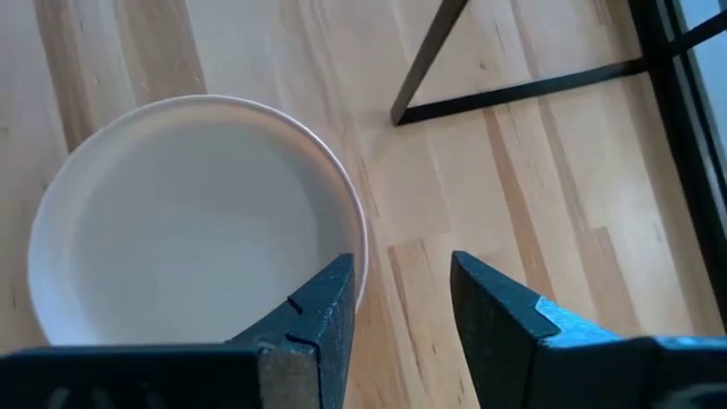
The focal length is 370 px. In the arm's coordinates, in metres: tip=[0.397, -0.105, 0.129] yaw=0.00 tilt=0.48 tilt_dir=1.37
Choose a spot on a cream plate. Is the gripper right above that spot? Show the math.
Cream plate: pixel (182, 227)
Where the gripper would land: (365, 256)
Offset right in the picture: about -0.116 m
Offset up in the picture: about 0.017 m
Picture right, in the arm's axes = (cos(yaw), sin(yaw)) = (cos(0.00), sin(0.00)) = (1.000, 0.000)
Picture up, in the arm's axes = (-sin(yaw), cos(yaw)) = (0.000, 1.000)
Move = offset right * picture right + offset up * picture up = -0.116 * (1.000, 0.000) + 0.017 * (0.000, 1.000) = (-0.116, 0.017) m
Goal = tip + move = (0.397, -0.105) + (-0.116, 0.017) = (0.281, -0.088) m
Length of the move = sqrt((-0.116)^2 + 0.017^2) = 0.117 m
Lined up (within 0.02 m)? 0.117 >= 0.02, so no
